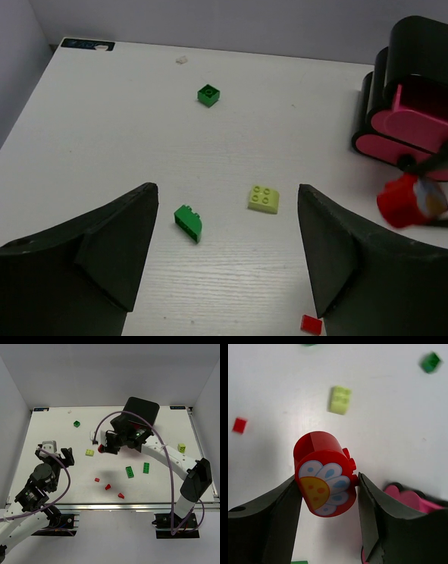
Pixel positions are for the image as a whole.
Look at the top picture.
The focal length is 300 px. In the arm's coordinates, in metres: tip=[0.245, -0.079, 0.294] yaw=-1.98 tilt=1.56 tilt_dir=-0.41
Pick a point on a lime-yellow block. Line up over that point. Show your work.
Lime-yellow block: at (263, 198)
Where the gripper would land: (199, 310)
Offset right in the picture ≈ 0.083 m
Offset up in the picture ≈ 0.153 m
Picture right, in the arm's axes = (cos(yaw), sin(yaw)) = (cos(-1.98), sin(-1.98)) = (-0.398, -0.917)
Picture up, in the arm's axes = (-sin(yaw), cos(yaw)) = (0.917, -0.398)
Move = offset right · picture right + offset up · picture up = 0.083 · (-0.398, -0.917) + 0.153 · (0.917, -0.398) = (0.107, -0.137) m
Goal = tip + move = (0.245, -0.079) + (0.107, -0.137) = (0.352, -0.216) m
Distance to move = √(0.107² + (-0.137)²) = 0.174 m
Lined up already (within 0.02 m)? 0.174 ≥ 0.02, so no
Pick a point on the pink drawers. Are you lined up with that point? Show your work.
Pink drawers: at (424, 114)
Where the gripper would land: (199, 310)
Offset right in the picture ≈ 0.267 m
Offset up in the picture ≈ 0.205 m
Picture right, in the arm's axes = (cos(yaw), sin(yaw)) = (cos(-1.98), sin(-1.98)) = (-0.398, -0.917)
Picture up, in the arm's axes = (-sin(yaw), cos(yaw)) = (0.917, -0.398)
Move = offset right · picture right + offset up · picture up = 0.267 · (-0.398, -0.917) + 0.205 · (0.917, -0.398) = (0.082, -0.326) m
Goal = tip + move = (0.245, -0.079) + (0.082, -0.326) = (0.327, -0.405) m
Distance to move = √(0.082² + (-0.326)²) = 0.336 m
Lined up (within 0.02 m)? 0.336 ≥ 0.02, so no
